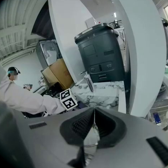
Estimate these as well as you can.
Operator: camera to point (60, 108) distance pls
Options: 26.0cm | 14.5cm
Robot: 26.0cm
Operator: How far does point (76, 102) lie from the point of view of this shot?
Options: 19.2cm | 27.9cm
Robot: 27.9cm
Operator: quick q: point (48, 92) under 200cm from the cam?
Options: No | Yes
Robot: Yes
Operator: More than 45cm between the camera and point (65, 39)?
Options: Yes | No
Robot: Yes
